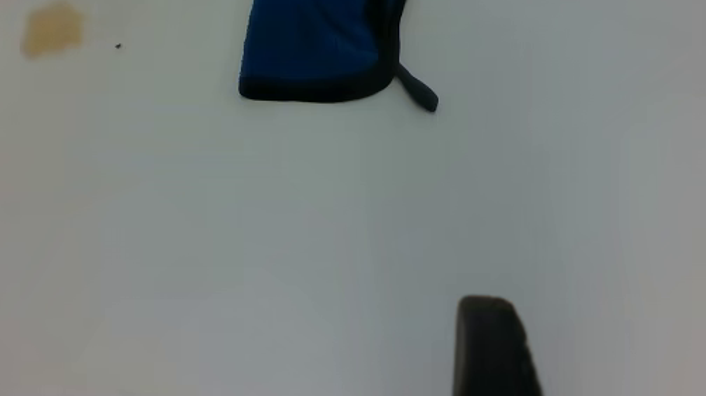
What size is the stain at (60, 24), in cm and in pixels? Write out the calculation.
Physical size ~ 4.2 cm
Edge pixels: (24, 37), (82, 17)
Size in the image = sqrt((82 - 24)**2 + (37 - 17)**2) = 61 px
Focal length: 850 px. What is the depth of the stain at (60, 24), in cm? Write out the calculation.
Distance = focal length * physical size / size in the image = 850 * 4.2 / 61 = 58.5 cm
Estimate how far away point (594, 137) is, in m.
0.536
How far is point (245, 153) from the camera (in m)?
0.539
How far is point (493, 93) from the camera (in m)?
0.556
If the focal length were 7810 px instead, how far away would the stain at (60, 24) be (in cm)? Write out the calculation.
Distance = focal length * physical size / size in the image = 7810 * 4.2 / 61 = 537.7 cm
